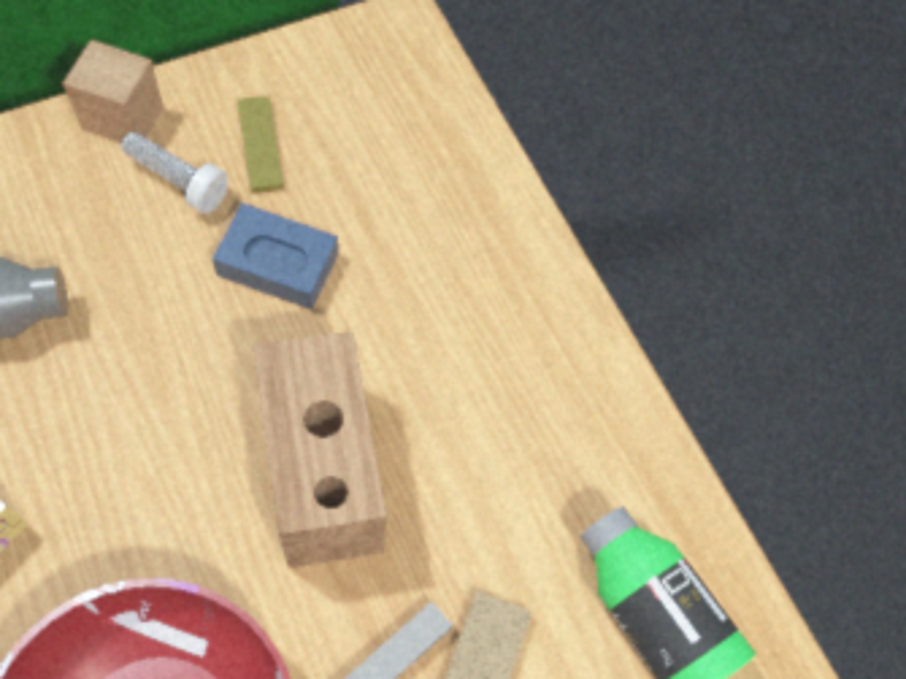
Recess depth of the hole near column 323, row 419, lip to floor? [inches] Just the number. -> 1.0
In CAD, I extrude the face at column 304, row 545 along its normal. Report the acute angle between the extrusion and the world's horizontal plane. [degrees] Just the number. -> 0
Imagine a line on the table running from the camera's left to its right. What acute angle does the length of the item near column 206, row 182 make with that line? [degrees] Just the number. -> 32
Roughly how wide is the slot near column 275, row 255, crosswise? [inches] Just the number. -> 0.9
